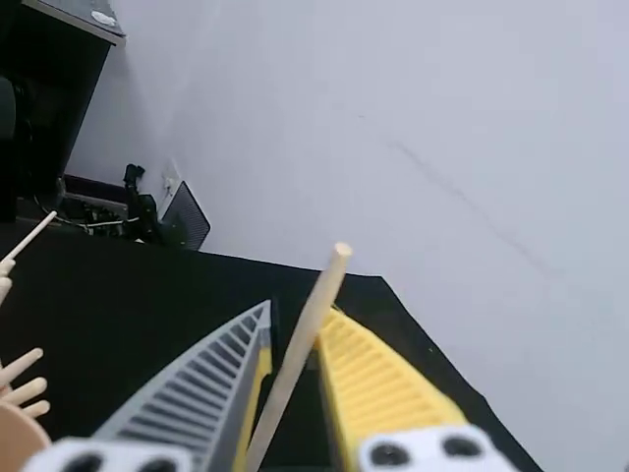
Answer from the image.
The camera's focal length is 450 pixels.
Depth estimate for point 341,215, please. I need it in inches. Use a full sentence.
The depth at point 341,215 is 40.5 inches.
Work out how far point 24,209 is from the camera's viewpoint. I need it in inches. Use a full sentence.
Seen from the camera, point 24,209 lies at a depth of 63.8 inches.
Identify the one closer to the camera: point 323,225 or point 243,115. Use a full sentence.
In this photo, of point 323,225 and point 243,115, the one closer to the camera is point 323,225.
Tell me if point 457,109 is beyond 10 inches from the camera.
Yes.
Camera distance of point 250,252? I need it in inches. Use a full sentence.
The z-distance from the camera to point 250,252 is 50.5 inches.
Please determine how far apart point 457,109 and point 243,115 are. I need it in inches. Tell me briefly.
Straight-line distance, point 457,109 to point 243,115: 29.0 inches.
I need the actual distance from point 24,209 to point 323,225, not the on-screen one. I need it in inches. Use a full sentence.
A straight line from point 24,209 to point 323,225 would be 47.1 inches long.
